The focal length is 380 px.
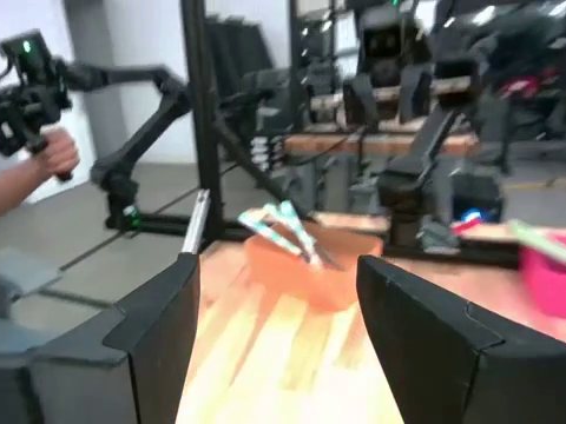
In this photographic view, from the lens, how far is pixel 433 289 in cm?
8.6

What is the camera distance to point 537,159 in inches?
164.15

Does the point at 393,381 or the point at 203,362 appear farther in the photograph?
the point at 203,362

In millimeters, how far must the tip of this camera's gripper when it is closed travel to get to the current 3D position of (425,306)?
42

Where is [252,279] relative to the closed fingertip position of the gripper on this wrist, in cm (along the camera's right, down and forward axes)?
(-5.2, 9.4, 52.2)

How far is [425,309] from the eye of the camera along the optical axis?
0.253ft

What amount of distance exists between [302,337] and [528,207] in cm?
313.4

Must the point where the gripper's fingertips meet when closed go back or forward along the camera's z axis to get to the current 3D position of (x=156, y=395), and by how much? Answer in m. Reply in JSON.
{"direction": "back", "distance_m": 0.042}

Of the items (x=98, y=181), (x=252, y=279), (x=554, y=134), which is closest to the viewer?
(x=252, y=279)

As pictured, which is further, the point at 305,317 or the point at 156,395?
the point at 305,317

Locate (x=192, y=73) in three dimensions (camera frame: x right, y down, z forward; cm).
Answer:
(-15.9, -24.3, 65.4)

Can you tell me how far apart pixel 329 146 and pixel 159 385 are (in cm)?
170.6

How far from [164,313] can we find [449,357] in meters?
0.052

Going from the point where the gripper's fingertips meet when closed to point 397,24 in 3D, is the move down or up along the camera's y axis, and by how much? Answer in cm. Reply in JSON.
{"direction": "up", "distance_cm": 21.7}

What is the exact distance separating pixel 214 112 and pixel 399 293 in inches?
25.58

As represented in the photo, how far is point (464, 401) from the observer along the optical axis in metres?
0.067

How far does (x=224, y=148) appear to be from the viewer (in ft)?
2.346

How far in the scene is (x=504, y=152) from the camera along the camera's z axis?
4.058 m

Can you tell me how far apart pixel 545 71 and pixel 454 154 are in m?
2.860

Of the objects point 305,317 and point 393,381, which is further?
point 305,317

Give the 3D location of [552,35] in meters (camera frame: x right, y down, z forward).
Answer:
(2.363, -1.554, 3.529)

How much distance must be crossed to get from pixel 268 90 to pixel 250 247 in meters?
1.489

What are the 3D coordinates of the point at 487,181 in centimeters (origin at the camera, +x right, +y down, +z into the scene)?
(111.2, -16.6, 217.6)

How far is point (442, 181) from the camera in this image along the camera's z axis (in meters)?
1.686

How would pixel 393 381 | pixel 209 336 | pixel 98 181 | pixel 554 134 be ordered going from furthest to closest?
pixel 554 134, pixel 98 181, pixel 209 336, pixel 393 381

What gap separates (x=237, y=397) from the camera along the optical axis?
406 millimetres

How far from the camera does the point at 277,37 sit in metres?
3.543
